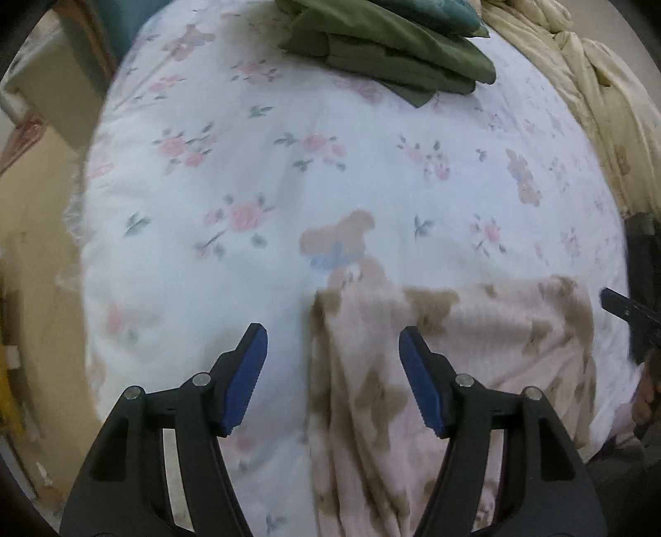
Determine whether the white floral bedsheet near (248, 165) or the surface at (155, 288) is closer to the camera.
The surface at (155, 288)
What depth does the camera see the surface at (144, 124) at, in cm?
Roughly 15.0 centimeters
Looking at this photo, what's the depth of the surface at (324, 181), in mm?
Roughly 162 millimeters
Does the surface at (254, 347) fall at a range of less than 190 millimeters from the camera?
Yes
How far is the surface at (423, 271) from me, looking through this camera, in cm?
Roughly 15.9 centimeters
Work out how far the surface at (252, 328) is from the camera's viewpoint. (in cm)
Roughly 10.9 centimeters
